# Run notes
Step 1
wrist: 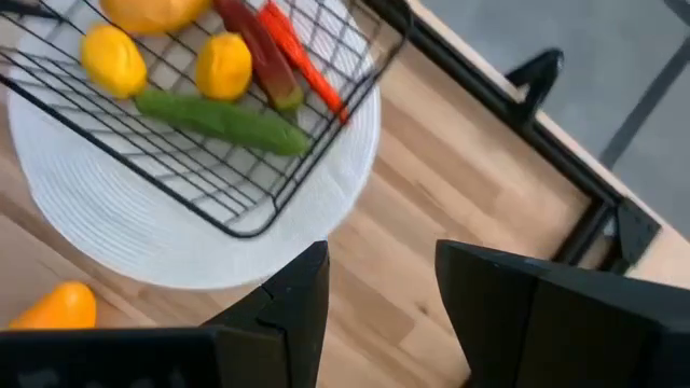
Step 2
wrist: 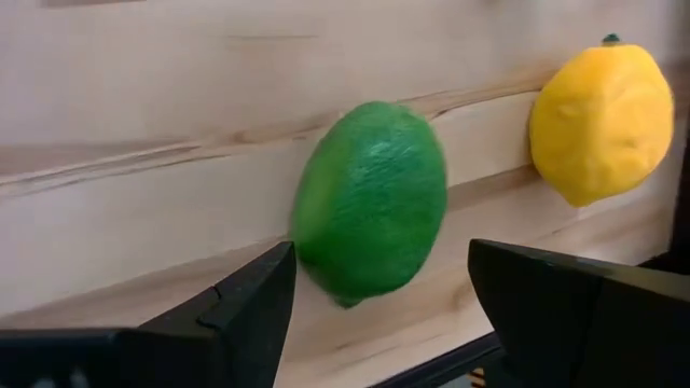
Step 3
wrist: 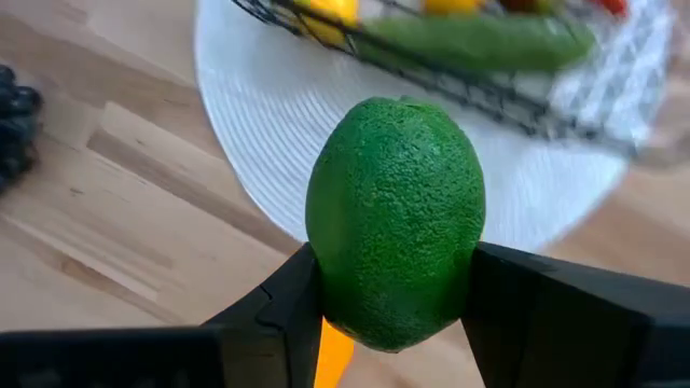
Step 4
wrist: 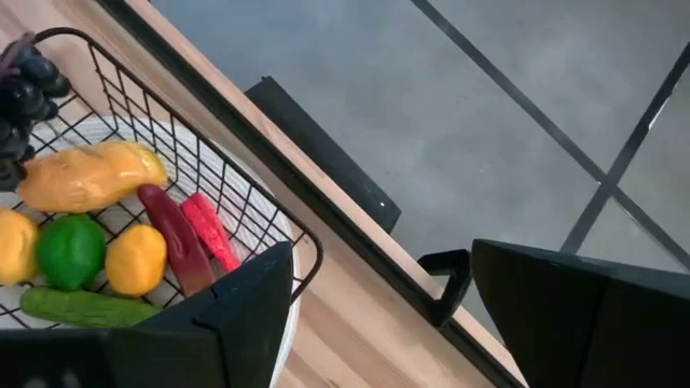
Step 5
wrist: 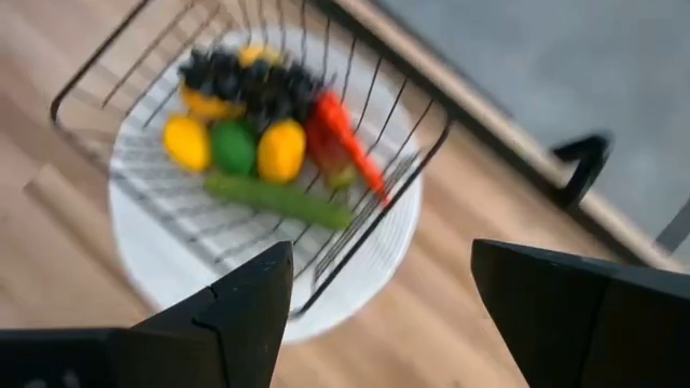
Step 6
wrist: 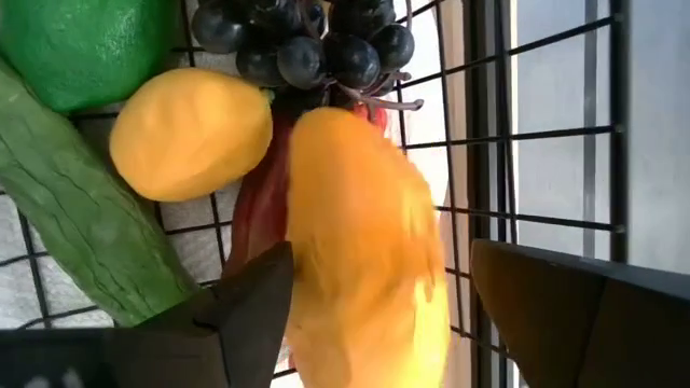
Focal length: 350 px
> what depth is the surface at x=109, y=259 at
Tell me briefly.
It's about 12.9 cm away.
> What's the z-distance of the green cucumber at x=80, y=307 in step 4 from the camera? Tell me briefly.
Roughly 30.0 cm from the viewpoint.
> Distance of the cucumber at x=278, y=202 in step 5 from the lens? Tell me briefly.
37.2 cm or so.
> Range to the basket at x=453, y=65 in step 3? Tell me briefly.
25.1 cm from the camera.
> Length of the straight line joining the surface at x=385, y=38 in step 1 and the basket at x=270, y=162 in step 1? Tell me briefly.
The distance is about 19.1 cm.
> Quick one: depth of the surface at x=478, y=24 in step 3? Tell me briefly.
Its depth is about 24.1 cm.
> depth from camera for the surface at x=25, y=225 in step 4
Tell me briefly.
30.4 cm.
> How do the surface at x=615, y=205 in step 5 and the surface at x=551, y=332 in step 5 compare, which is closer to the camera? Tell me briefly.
The surface at x=551, y=332 in step 5 sits closer.
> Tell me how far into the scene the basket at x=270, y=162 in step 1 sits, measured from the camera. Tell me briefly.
Somewhere near 37.5 cm.
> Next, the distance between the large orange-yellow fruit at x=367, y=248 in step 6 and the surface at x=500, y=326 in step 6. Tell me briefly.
Estimated: 4.1 cm.
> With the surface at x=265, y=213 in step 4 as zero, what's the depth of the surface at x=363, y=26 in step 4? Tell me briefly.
Around 118.7 cm deeper.
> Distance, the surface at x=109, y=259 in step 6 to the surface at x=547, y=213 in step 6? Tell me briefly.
They're about 26.9 cm apart.
